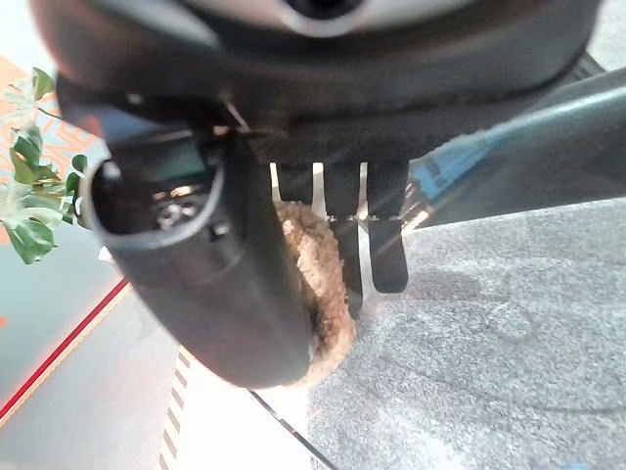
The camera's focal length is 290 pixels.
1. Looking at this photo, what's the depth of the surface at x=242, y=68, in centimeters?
approx. 4.5 centimeters
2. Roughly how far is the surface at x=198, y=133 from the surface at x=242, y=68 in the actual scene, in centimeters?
approx. 1.3 centimeters
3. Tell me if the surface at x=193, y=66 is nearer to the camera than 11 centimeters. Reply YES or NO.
YES
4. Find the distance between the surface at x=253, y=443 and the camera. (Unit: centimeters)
approx. 58.6 centimeters
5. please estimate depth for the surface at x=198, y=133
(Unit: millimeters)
approx. 51 millimeters
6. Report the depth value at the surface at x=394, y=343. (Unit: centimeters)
approx. 50.7 centimeters
